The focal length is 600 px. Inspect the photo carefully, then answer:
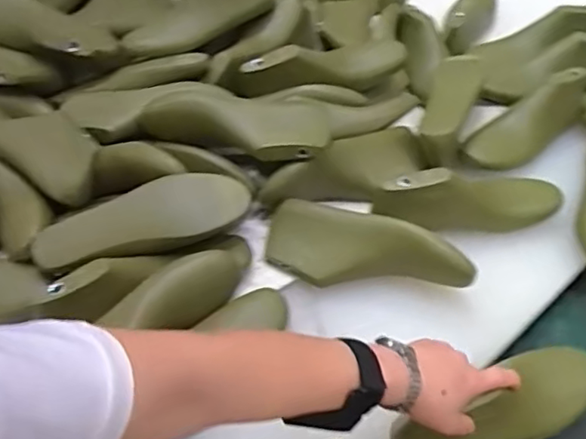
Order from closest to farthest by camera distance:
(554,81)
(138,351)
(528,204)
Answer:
1. (138,351)
2. (528,204)
3. (554,81)

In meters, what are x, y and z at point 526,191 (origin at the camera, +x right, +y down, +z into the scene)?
(0.310, -0.038, 0.790)

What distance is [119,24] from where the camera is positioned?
0.917 m

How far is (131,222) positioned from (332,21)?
51.6 centimetres

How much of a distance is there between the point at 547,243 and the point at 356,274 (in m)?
0.259

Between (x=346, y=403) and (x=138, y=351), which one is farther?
(x=346, y=403)

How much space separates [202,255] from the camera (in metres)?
0.679

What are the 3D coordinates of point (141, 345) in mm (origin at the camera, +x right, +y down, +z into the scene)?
(-92, 77, 362)

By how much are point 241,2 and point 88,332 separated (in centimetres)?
70.6

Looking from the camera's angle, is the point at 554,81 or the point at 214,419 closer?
the point at 214,419

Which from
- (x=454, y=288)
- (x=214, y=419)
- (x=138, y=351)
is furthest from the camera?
(x=454, y=288)

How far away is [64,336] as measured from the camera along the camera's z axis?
31.5cm

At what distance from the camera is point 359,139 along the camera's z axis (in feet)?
2.734

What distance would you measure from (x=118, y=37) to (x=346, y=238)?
1.590ft

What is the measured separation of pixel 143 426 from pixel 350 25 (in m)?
0.813

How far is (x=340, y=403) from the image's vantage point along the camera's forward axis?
45.6 centimetres

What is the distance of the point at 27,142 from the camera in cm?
75.1

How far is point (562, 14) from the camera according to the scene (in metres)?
1.020

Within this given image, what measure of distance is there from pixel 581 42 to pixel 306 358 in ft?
2.585

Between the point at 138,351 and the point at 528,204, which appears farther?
the point at 528,204

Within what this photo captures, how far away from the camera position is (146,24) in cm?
92.4

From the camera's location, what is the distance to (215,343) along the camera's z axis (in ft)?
1.305

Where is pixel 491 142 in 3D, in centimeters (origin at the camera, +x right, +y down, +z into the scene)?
(29.6, -11.5, 88.5)
